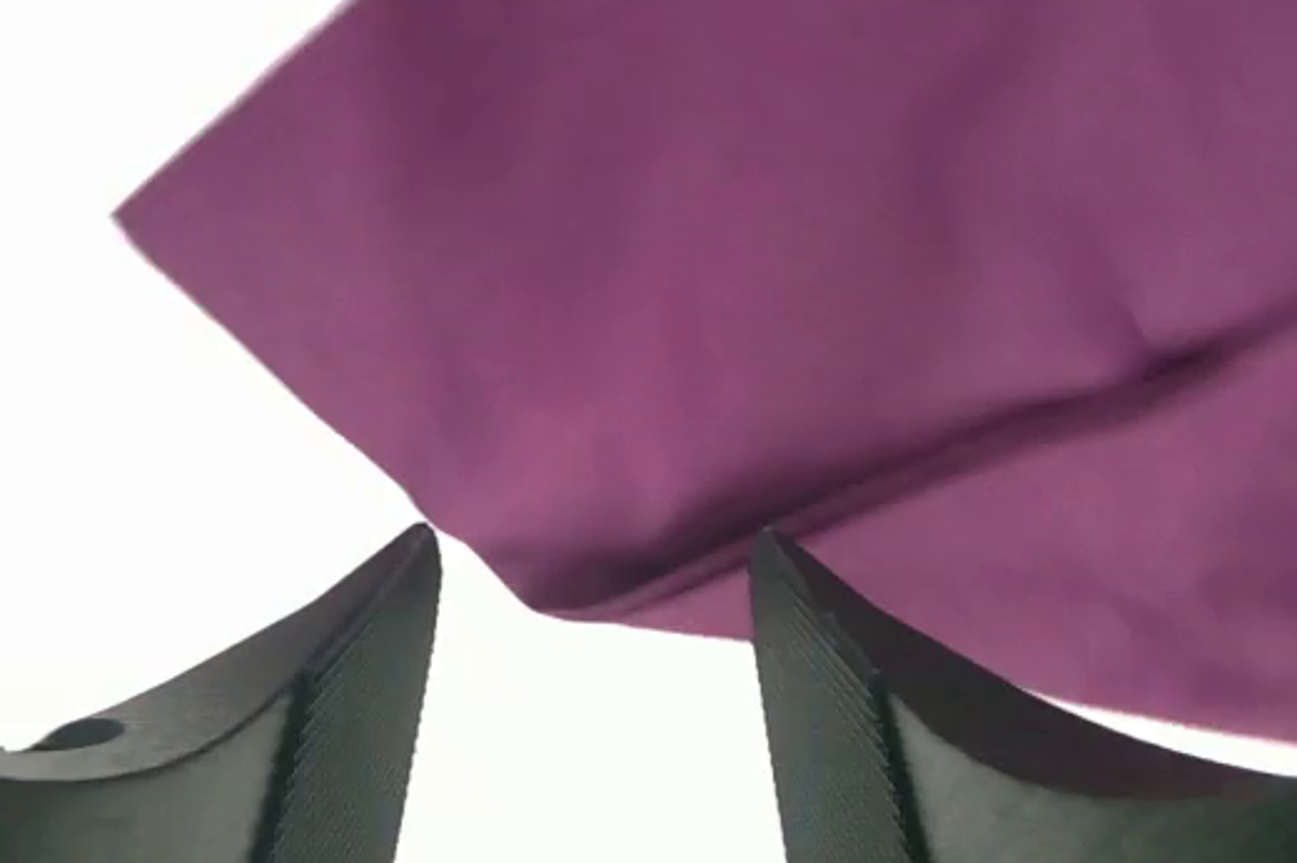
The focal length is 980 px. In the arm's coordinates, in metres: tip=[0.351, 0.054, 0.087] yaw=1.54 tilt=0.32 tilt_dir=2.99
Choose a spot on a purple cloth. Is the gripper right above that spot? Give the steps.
Purple cloth: pixel (869, 180)
Spot straight below the gripper: (583, 326)
Offset right in the image ≈ 0.058 m
Offset up in the image ≈ 0.033 m
Image right, in the arm's axes = (cos(yaw), sin(yaw)) = (cos(1.54), sin(1.54)) = (0.031, 1.000)
Image up, in the arm's axes = (-sin(yaw), cos(yaw)) = (-1.000, 0.031)
Move = offset right × image right + offset up × image up = 0.058 × (0.031, 1.000) + 0.033 × (-1.000, 0.031) = (-0.031, 0.059) m
Goal = tip + move = (0.351, 0.054) + (-0.031, 0.059) = (0.320, 0.113) m
Length of the move = √((-0.031)² + 0.059²) = 0.067 m
Lined up (within 0.02 m)? 0.067 ≥ 0.02, so no
